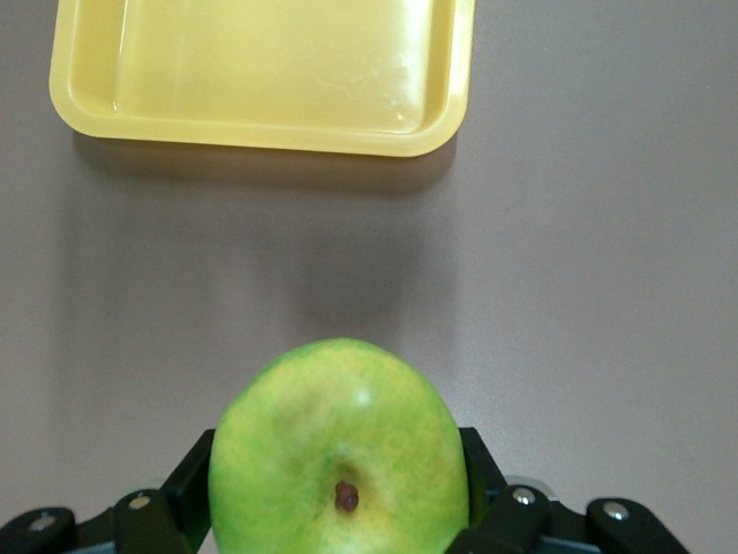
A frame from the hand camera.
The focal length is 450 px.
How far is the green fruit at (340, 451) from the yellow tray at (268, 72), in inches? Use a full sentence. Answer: In the real scene, the green fruit at (340, 451) and the yellow tray at (268, 72) are separated by 11in, point to point.
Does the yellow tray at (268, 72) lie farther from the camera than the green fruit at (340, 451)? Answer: Yes
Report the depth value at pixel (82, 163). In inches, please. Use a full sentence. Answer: Along the camera's viewing axis, pixel (82, 163) is 12in out.
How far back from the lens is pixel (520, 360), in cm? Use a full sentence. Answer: The distance between the lens and pixel (520, 360) is 28cm.
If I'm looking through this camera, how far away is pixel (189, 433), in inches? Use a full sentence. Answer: In camera coordinates, pixel (189, 433) has a depth of 11in.
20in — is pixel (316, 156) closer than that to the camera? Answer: Yes
